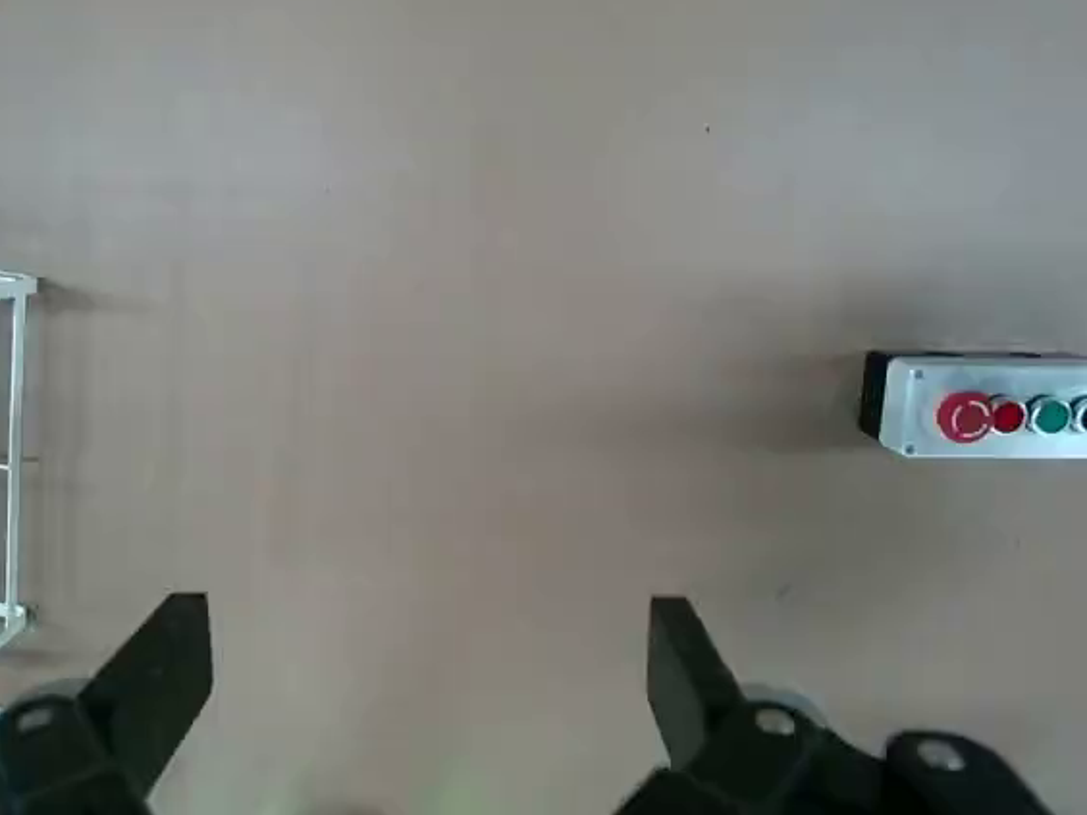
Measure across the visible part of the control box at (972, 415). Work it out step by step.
True size ≈ 7.6 cm
Edges: (972, 456), (974, 354)
Apparent size = sqrt((974 - 972)^2 + (456 - 354)^2) = 102 px
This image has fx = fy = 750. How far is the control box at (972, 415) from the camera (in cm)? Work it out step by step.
Distance from the camera = focal length * true size / apparent size = 750 * 7.6 / 102 = 55.9 cm
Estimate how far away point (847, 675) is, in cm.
66.4
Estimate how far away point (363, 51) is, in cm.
56.4
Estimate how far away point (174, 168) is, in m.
0.58
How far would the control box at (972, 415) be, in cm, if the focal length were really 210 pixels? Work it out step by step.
Distance from the camera = focal length * true size / apparent size = 210 * 7.6 / 102 = 15.6 cm
